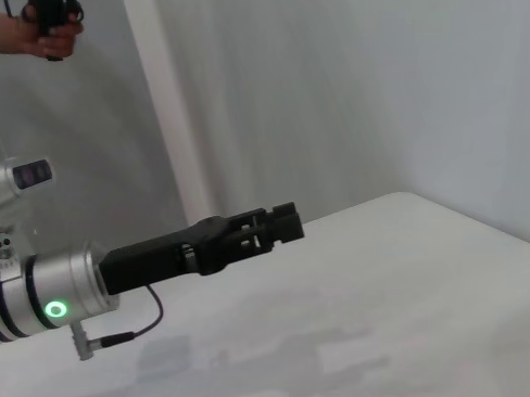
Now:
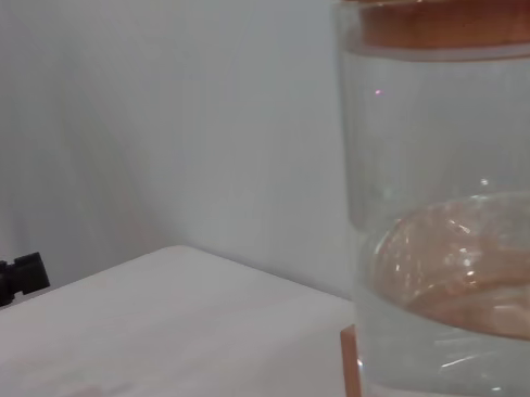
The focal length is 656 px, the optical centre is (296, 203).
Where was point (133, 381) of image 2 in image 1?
[372, 327]
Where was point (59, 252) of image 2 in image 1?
[300, 187]
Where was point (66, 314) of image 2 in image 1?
[310, 252]
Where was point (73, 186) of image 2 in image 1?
[315, 126]
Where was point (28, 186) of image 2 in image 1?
[275, 123]
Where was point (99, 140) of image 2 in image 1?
[342, 83]
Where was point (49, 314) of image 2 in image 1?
[295, 250]
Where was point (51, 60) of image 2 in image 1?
[300, 3]
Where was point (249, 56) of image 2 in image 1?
out of view
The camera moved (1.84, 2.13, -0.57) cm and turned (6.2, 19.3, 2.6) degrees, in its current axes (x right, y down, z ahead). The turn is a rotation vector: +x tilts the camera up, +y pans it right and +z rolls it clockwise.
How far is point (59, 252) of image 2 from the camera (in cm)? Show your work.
Same point in image 1: (300, 187)
Lens distortion: small
With the camera's turn undone = (300, 187) rotated by (-6.2, -19.3, -2.6) degrees = (71, 265)
Disparity in y = 265 − 252 = 13 px
Pixels from centre = 265 − 203 = 62 px
Depth = (focal length × move down − pixels from centre × move ahead) ÷ disparity = (656 × 2.13 − 62 × (-0.57)) ÷ 13 = (1397.28 − (-35.34)) ÷ 13 = 1432.62 ÷ 13 = 110.2 cm
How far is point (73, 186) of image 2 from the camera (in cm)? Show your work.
Same point in image 1: (315, 126)
Lens distortion: small
With the camera's turn undone = (315, 126) rotated by (-6.2, -19.3, -2.6) degrees = (86, 200)
Disparity in y = 200 − 186 = 14 px
Pixels from centre = 200 − 203 = -3 px
Depth = (focal length × move down − pixels from centre × move ahead) ÷ disparity = (656 × 2.13 − (-3) × (-0.57)) ÷ 14 = (1397.28 − 1.71) ÷ 14 = 1395.57 ÷ 14 = 99.7 cm
